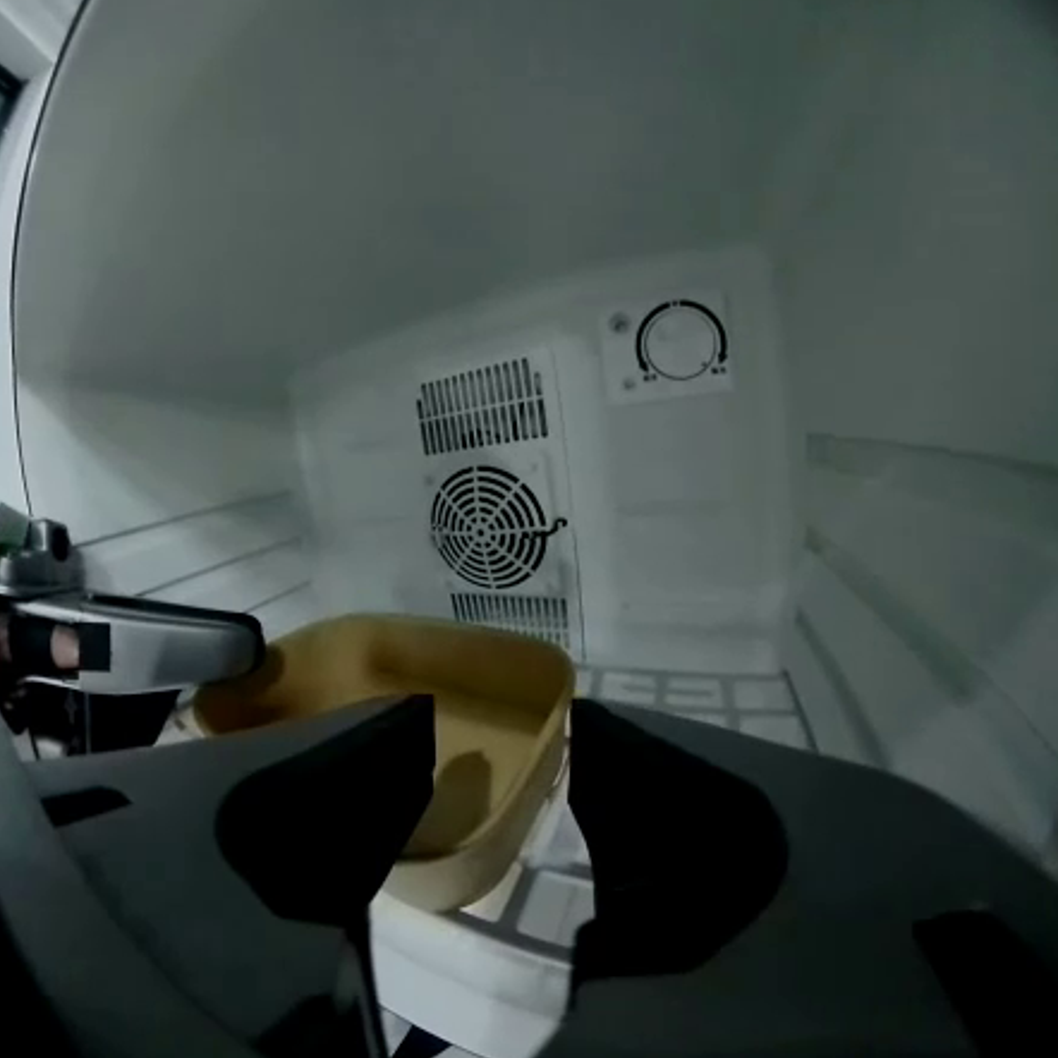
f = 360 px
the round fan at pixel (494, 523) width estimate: 8.4 centimeters
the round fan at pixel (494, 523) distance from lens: 21.9 centimeters
